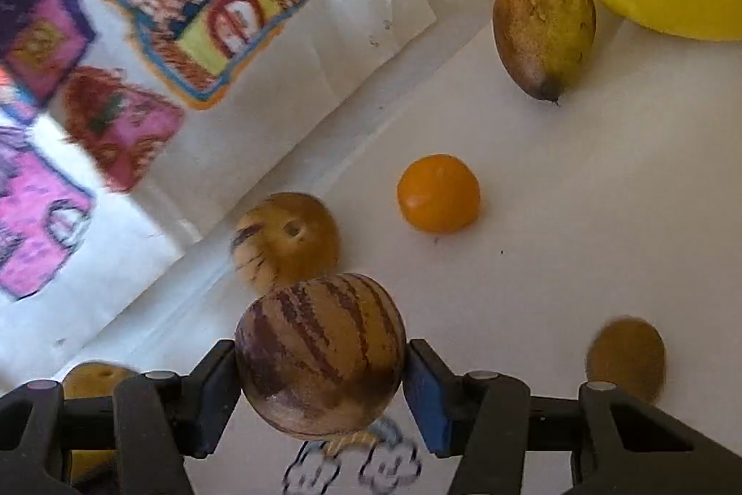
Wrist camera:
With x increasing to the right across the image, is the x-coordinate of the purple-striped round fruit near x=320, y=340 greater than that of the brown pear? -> no
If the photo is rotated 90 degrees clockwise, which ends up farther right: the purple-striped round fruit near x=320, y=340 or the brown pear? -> the brown pear
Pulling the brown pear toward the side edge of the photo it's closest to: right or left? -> right
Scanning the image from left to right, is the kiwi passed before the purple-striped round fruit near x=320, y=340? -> no
